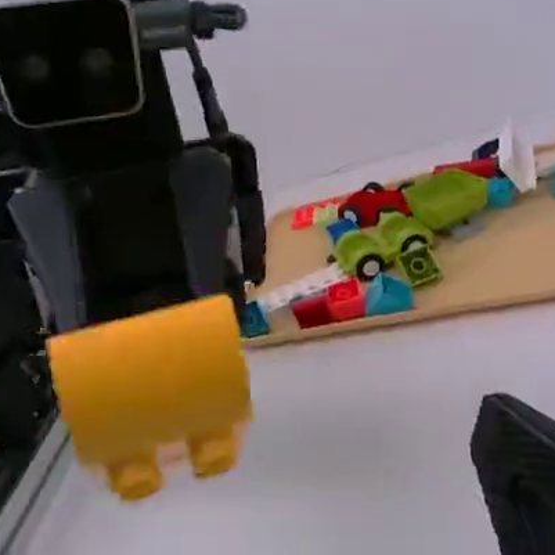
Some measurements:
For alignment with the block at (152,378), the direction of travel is left.
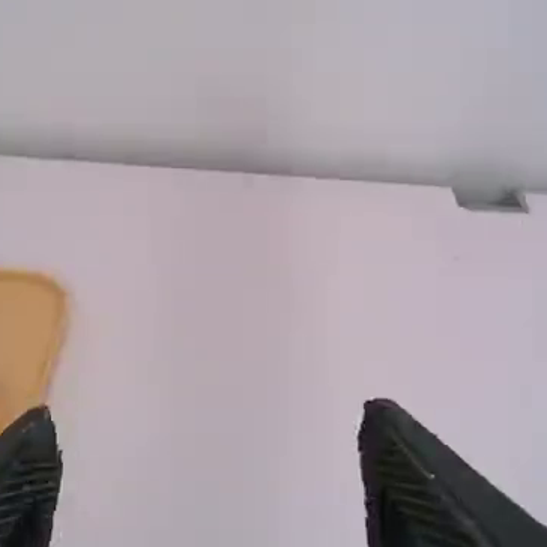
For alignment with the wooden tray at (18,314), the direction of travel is left.
